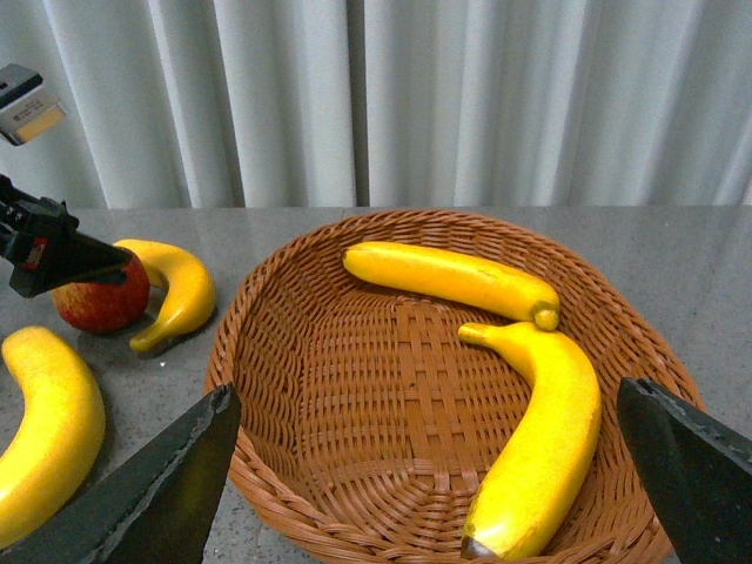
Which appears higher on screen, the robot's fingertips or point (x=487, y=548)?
the robot's fingertips
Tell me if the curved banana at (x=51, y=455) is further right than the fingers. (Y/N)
N
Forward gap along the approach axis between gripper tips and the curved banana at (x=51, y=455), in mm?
86 mm
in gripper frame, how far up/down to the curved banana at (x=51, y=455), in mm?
124 mm down
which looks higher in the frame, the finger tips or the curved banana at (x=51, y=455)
the finger tips
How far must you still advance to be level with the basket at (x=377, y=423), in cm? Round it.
13 cm
